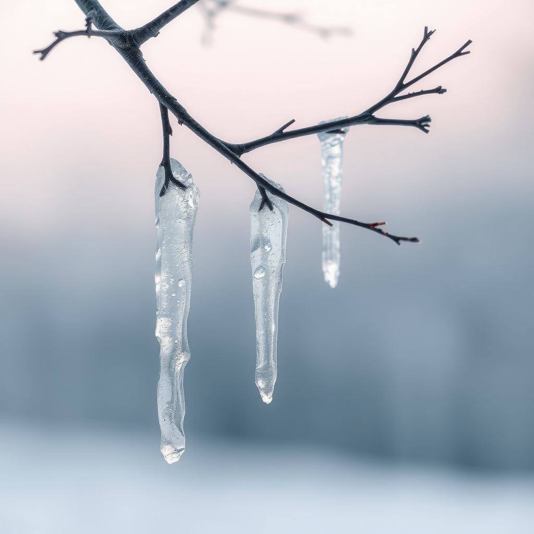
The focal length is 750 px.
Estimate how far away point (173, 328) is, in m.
0.302
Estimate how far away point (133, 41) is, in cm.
28.1
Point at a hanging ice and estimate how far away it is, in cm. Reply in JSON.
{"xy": [173, 302], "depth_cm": 30.1}
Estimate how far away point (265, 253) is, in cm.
30.0
